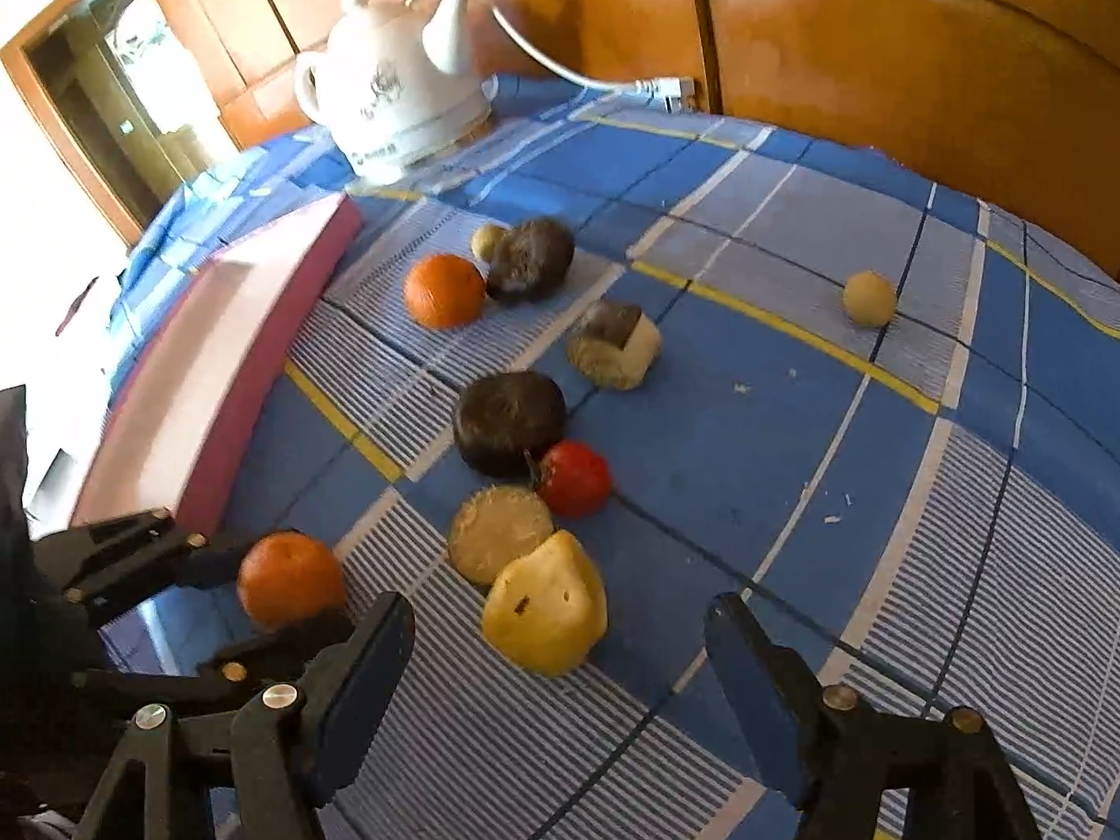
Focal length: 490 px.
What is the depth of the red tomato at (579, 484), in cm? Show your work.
Physical size ≈ 2.5 cm
Edges: (540, 464), (607, 498)
Size in pixels = √((607 − 540)² + (498 − 464)²) = 75 px
Depth = focal length × physical size ÷ size in pixels = 490 × 2.5 ÷ 75 = 16.3 cm
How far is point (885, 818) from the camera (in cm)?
9.4
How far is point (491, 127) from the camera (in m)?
0.374
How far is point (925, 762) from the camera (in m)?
0.050
